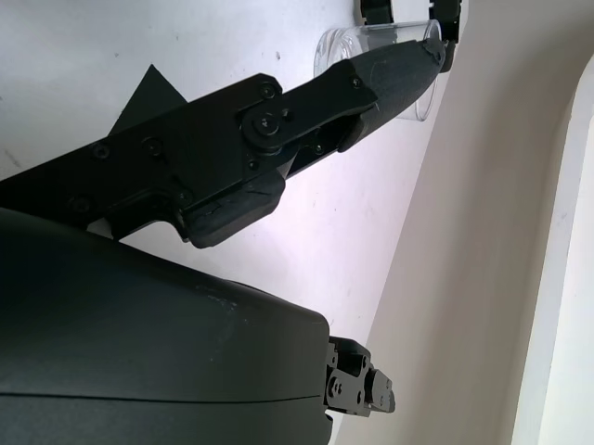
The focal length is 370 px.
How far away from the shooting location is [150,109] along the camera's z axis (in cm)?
16.8

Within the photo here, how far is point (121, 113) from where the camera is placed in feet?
0.518
